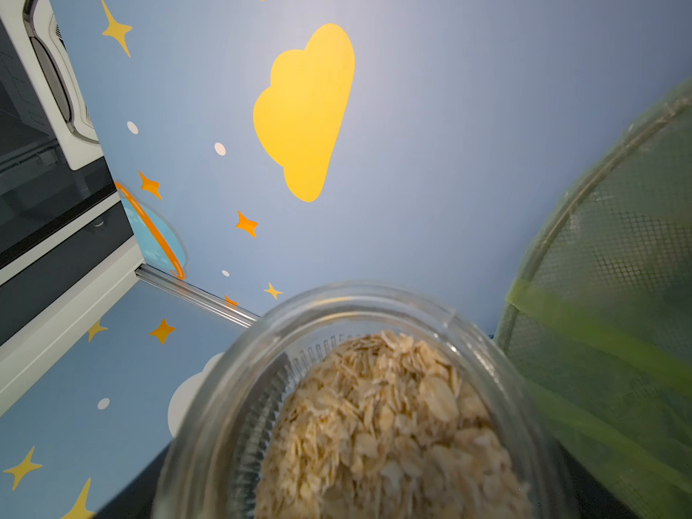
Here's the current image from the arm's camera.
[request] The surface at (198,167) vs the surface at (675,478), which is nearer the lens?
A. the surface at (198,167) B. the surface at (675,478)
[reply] B
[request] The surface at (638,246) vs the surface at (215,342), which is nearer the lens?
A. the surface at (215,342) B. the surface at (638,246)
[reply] B
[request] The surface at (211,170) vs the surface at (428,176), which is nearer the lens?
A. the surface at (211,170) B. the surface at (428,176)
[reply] B
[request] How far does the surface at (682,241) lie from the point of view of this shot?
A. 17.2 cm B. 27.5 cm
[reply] A
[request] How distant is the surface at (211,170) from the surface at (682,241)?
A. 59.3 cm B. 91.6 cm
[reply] A
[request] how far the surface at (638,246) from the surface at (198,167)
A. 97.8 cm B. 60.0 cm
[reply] B
